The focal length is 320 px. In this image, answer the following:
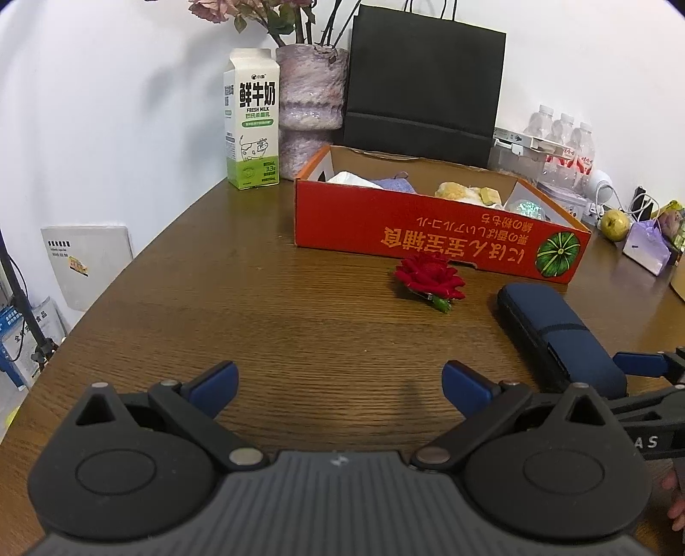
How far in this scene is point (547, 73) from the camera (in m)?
0.453

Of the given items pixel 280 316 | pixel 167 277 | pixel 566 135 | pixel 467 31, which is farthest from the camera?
pixel 566 135

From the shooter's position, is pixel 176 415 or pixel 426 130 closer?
pixel 176 415

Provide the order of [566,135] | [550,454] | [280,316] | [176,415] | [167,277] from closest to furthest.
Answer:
[550,454]
[176,415]
[280,316]
[167,277]
[566,135]

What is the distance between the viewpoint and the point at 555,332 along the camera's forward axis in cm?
19.3

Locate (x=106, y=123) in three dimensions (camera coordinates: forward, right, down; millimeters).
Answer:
(536, -558, -386)

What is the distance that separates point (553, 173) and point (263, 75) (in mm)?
584

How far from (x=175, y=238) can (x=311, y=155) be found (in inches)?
10.80

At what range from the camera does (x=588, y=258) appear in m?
0.385

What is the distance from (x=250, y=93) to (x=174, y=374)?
0.401 meters

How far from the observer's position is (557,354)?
176mm

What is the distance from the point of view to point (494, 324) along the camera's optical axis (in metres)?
0.238

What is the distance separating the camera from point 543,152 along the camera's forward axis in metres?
0.421

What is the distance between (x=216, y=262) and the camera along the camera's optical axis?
11.22 inches

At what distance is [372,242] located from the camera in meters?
0.304

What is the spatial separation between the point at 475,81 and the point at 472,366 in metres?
0.453

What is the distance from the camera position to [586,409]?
0.228ft

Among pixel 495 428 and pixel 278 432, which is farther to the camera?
pixel 278 432

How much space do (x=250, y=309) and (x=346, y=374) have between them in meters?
0.091

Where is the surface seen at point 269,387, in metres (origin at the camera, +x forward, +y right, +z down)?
(0.175, -0.041, 0.060)

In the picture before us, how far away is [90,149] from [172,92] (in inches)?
11.32

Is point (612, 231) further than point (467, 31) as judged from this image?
Yes

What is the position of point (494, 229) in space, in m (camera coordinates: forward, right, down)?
(0.280, 0.149, -0.053)
